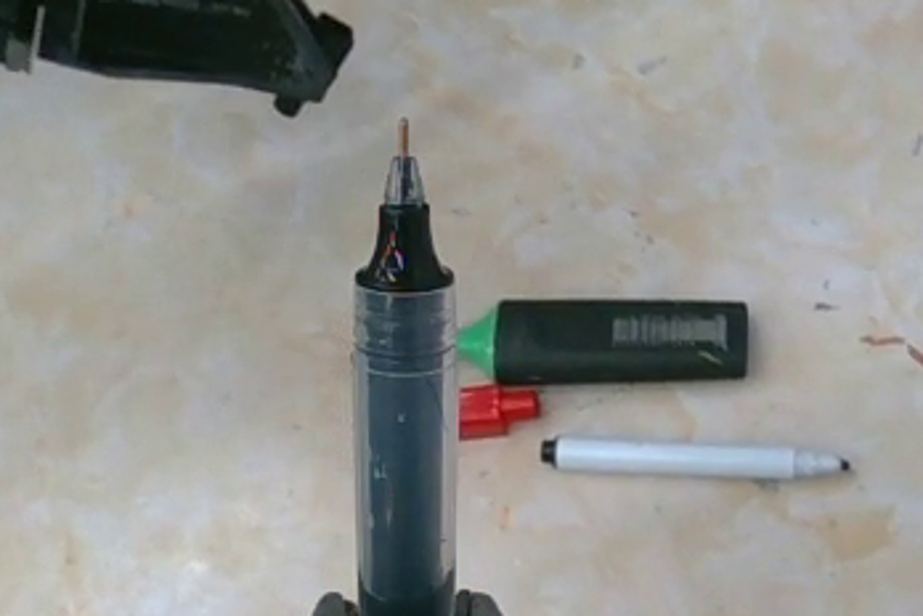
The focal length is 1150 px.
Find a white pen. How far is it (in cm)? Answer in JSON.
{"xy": [571, 452], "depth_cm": 33.0}
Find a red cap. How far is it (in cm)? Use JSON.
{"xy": [494, 407], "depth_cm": 33.9}
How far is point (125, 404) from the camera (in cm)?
38.8
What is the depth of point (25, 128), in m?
0.451
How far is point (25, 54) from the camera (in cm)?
30.4
